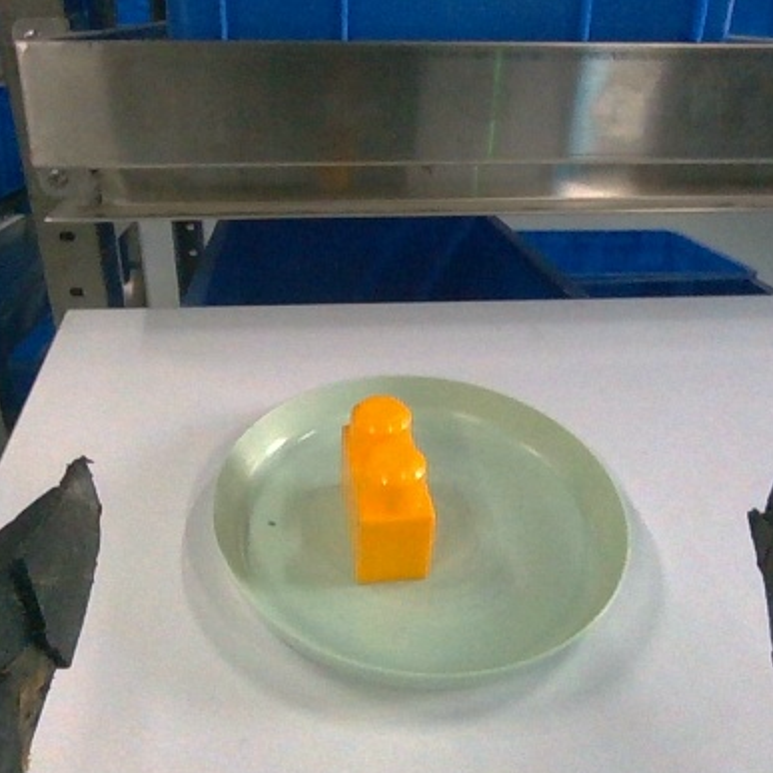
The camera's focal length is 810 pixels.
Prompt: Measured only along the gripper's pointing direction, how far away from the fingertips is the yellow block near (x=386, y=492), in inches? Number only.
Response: 7

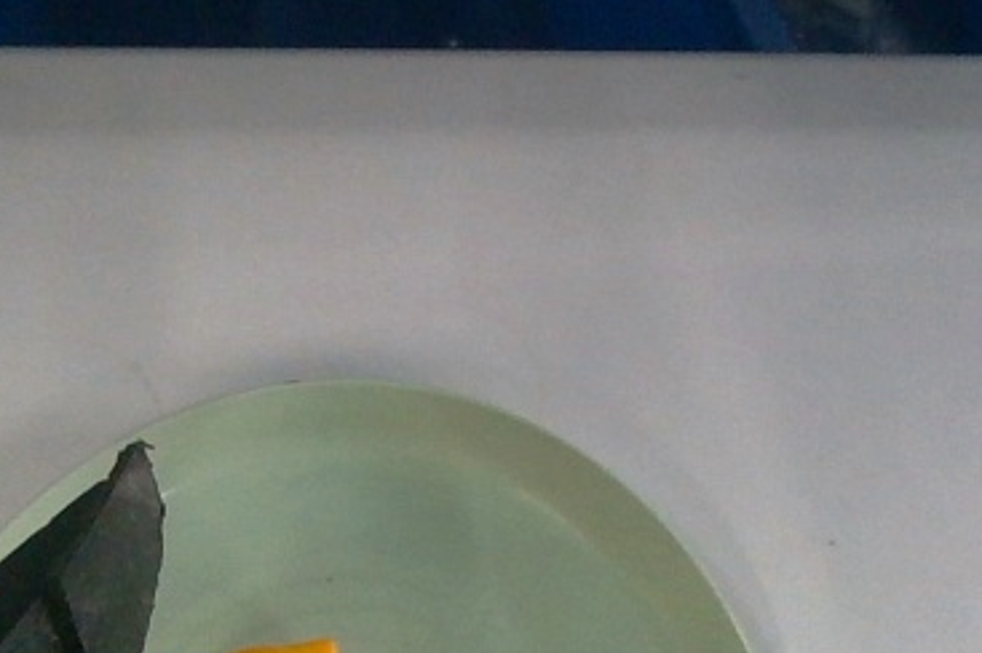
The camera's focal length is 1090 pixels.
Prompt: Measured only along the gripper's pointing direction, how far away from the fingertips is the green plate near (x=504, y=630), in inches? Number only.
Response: 4

